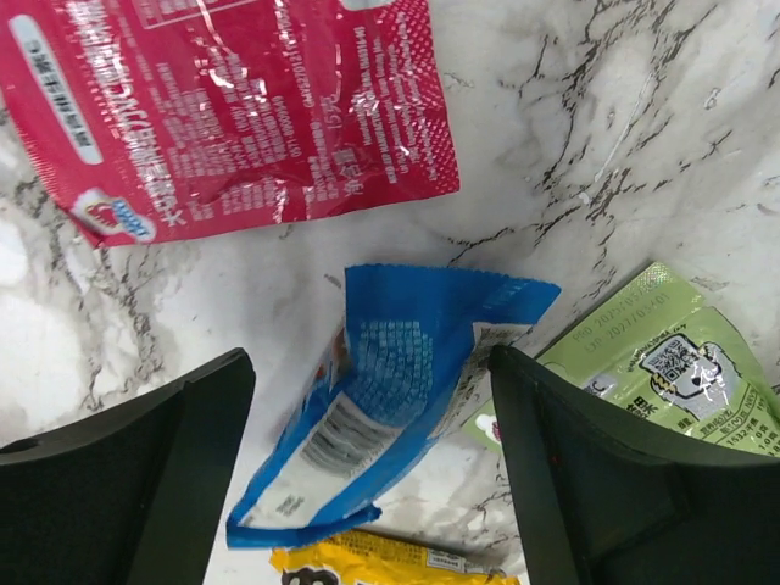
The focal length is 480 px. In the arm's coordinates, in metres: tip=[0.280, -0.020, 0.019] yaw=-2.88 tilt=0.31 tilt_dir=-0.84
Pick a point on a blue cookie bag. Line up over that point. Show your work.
Blue cookie bag: pixel (388, 390)
Spot straight below the gripper: (371, 358)
Gap right in the image ~ 0.008 m
Gap up in the image ~ 0.008 m (measured parallel to the ground, though from here the point appears below the landing spot)
Image right, in the arm's axes = (cos(yaw), sin(yaw)) = (cos(-2.88), sin(-2.88)) = (-0.966, -0.259)
Image up, in the arm's axes = (-sin(yaw), cos(yaw)) = (0.259, -0.966)
Move = gap right * image right + gap up * image up = 0.008 * (-0.966, -0.259) + 0.008 * (0.259, -0.966) = (-0.006, -0.010) m
New position = tip + move = (0.280, -0.020) + (-0.006, -0.010) = (0.274, -0.030) m
Length of the move = sqrt((-0.006)**2 + (-0.010)**2) = 0.012 m
Lined up already (within 0.02 m)? 0.012 < 0.02, so yes
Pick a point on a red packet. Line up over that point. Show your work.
Red packet: pixel (174, 118)
Spot straight below the gripper: (371, 358)
Gap right in the image ~ -0.041 m
Gap up in the image ~ 0.073 m
Image right, in the arm's axes = (cos(yaw), sin(yaw)) = (cos(-2.88), sin(-2.88)) = (-0.966, -0.259)
Image up, in the arm's axes = (-sin(yaw), cos(yaw)) = (0.259, -0.966)
Move = gap right * image right + gap up * image up = -0.041 * (-0.966, -0.259) + 0.073 * (0.259, -0.966) = (0.059, -0.060) m
New position = tip + move = (0.280, -0.020) + (0.059, -0.060) = (0.339, -0.080) m
Length of the move = sqrt(0.059**2 + (-0.060)**2) = 0.084 m
Lined up already (within 0.02 m)? 0.084 >= 0.02, so no
